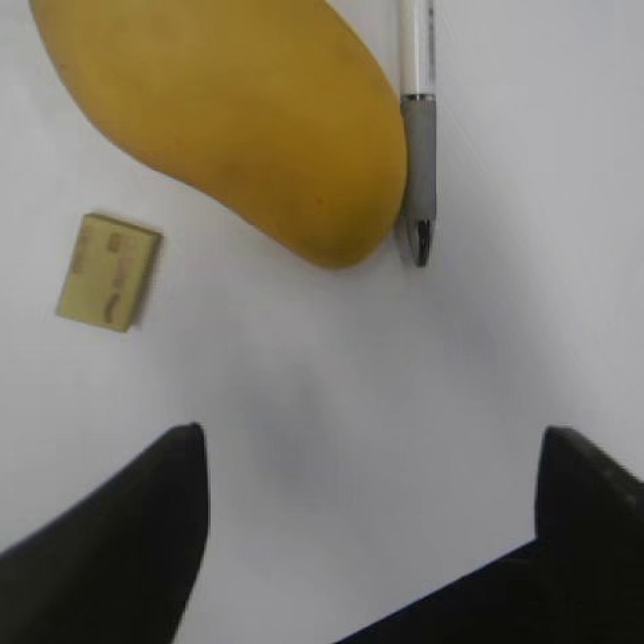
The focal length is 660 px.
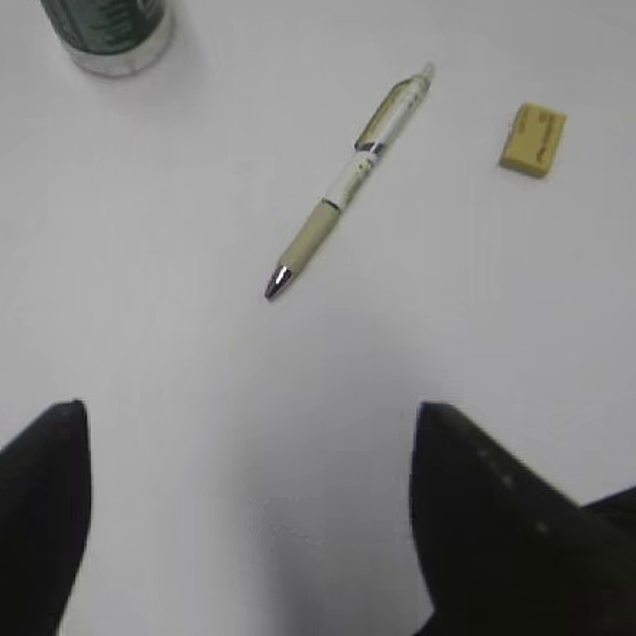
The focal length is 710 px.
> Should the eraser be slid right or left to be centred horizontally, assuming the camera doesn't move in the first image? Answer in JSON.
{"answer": "right"}
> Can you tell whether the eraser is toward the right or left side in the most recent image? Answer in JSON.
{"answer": "right"}
